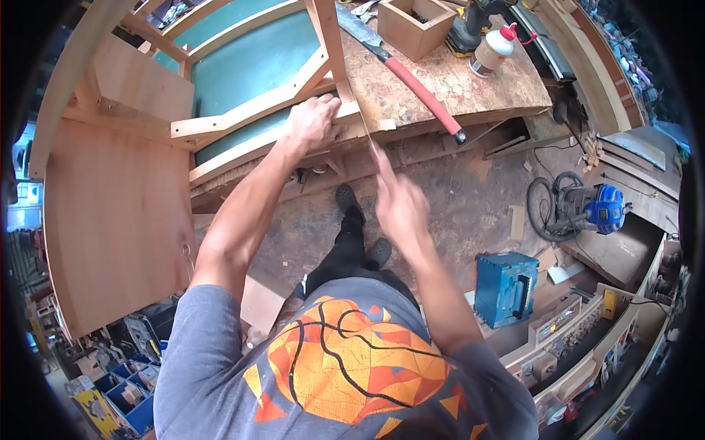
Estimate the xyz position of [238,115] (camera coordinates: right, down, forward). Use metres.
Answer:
(-0.245, -0.217, 0.409)

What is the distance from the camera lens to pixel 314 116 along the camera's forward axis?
0.363m

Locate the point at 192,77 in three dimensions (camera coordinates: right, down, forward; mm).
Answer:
(-475, -413, 450)

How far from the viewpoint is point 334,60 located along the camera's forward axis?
314 millimetres

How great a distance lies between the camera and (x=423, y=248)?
1.122 ft

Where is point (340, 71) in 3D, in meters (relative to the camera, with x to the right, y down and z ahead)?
(-0.022, -0.267, 0.357)

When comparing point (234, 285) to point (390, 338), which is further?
point (390, 338)

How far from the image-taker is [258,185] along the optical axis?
0.995 ft

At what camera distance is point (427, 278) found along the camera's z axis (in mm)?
341

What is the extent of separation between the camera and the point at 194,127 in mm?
362

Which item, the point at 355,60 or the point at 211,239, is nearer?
the point at 211,239

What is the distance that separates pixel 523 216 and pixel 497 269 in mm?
551

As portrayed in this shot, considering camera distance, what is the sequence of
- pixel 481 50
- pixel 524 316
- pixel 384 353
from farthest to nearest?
pixel 524 316, pixel 481 50, pixel 384 353

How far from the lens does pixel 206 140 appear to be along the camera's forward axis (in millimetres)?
414

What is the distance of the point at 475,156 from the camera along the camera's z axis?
1.243 metres

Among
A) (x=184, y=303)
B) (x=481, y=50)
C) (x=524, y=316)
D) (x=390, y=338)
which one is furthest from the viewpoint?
(x=524, y=316)

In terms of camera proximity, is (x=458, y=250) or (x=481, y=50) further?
(x=458, y=250)

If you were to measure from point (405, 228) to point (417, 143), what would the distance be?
0.824 meters

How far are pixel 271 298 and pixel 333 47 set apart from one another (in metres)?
1.168

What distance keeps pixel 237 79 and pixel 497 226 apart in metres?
1.554

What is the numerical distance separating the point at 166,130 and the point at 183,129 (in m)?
0.042

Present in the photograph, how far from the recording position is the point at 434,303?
33.7 centimetres

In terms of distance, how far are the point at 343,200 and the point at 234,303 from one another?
110.3 centimetres
